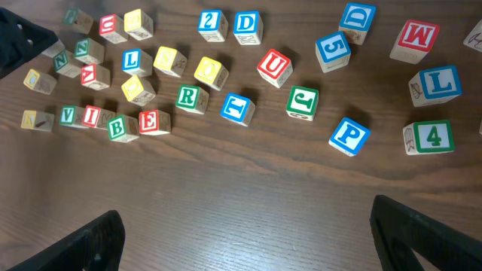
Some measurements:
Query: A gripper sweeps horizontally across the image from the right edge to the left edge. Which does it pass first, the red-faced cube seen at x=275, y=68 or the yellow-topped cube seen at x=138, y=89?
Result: The red-faced cube
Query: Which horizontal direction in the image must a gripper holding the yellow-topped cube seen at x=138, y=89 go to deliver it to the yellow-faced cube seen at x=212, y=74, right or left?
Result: Right
